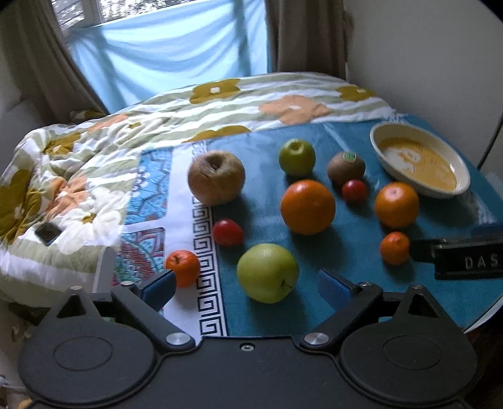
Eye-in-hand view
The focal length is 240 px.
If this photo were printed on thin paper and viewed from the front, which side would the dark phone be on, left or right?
Left.
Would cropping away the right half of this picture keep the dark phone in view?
Yes.
